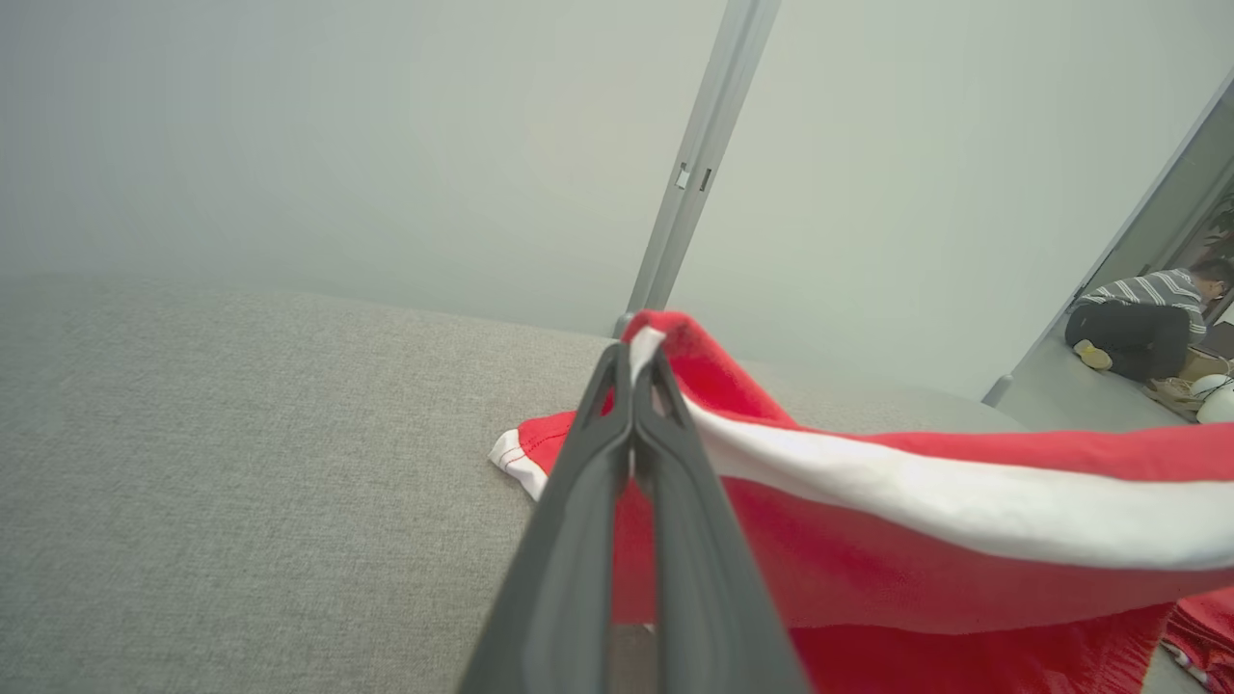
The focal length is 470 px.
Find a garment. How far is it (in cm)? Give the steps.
Position in the image: (1138, 331)
Opposite edges: (1124, 375), (1129, 304)
Size in the image = √((1129 − 1124)² + (375 − 304)²) = 71 px
True size ≈ 36.7 cm
Distance = focal length × true size / size in the image = 470 × 36.7 / 71 = 242.9 cm
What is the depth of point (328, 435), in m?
0.24
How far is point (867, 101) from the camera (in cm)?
68.2
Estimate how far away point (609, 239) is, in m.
0.70
